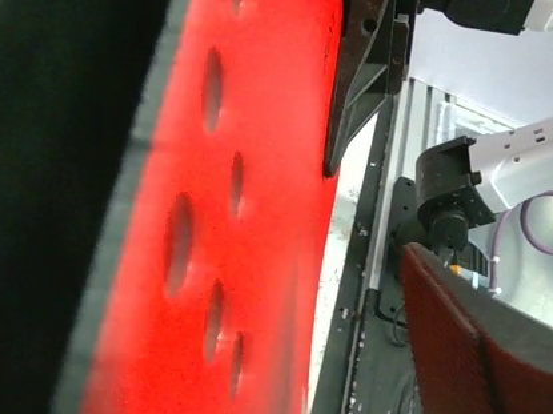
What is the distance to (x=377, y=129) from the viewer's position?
76.4cm

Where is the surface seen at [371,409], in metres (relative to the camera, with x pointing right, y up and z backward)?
(0.088, -0.186, -0.532)

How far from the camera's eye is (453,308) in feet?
0.310

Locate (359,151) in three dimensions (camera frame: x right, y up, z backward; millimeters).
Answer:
(107, 72, -728)

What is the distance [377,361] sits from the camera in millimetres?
563

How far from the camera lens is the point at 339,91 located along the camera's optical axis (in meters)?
0.292

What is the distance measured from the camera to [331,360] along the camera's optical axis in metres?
0.553

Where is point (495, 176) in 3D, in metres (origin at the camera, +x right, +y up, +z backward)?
(0.198, 0.028, -0.507)

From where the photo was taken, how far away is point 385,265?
24.87 inches

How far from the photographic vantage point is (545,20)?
14.48 inches

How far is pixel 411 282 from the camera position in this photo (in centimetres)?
12.7

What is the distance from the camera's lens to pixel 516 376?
6.3cm
